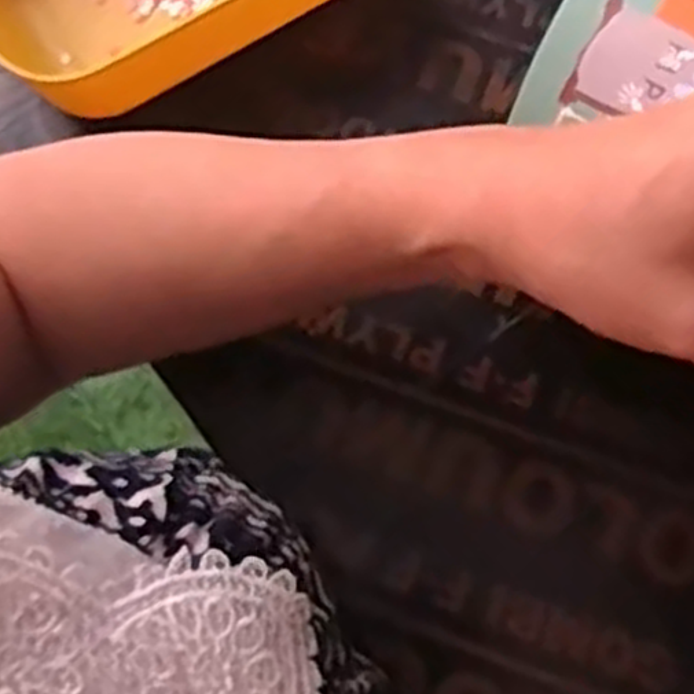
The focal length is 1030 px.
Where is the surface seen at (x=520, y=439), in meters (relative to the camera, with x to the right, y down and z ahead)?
(0.068, 0.036, 0.405)

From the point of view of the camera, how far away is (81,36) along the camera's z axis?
0.467 metres

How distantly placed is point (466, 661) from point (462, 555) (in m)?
0.038

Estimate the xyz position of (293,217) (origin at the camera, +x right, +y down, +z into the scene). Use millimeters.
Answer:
(-16, -38, 301)

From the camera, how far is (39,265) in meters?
0.341

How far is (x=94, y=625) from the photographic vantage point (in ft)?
0.872

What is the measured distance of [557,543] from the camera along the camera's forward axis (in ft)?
1.295

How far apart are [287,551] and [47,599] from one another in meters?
0.093

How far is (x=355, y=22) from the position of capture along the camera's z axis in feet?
1.489

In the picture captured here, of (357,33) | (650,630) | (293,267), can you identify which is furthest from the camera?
(357,33)

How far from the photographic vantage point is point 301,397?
16.14 inches

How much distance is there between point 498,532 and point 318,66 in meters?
0.216

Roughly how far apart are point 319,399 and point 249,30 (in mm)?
161

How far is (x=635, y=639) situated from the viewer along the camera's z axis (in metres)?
0.389

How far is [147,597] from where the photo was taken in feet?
0.930

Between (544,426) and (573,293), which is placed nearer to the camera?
(573,293)

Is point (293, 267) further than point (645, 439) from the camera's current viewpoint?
No

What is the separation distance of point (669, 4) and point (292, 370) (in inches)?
7.73

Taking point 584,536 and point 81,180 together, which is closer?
point 81,180

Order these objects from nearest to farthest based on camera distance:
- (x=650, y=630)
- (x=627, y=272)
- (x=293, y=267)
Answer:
(x=627, y=272)
(x=293, y=267)
(x=650, y=630)

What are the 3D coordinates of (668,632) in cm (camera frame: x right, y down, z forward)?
(12.0, 10.6, 38.9)

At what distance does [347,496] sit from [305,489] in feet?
0.053

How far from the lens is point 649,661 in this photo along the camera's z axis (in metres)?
0.387
